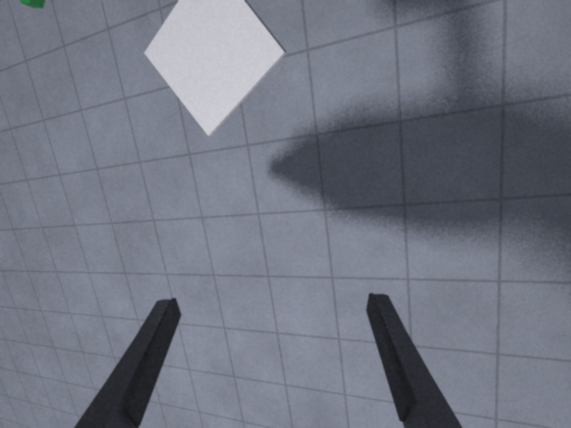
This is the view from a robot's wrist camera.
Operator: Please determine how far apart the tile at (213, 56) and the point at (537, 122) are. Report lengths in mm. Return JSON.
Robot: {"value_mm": 206}
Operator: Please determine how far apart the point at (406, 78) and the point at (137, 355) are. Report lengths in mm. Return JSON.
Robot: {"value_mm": 192}
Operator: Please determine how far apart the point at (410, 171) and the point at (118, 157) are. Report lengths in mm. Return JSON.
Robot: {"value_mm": 247}
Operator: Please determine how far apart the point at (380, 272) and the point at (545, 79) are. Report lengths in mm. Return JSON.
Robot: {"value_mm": 144}
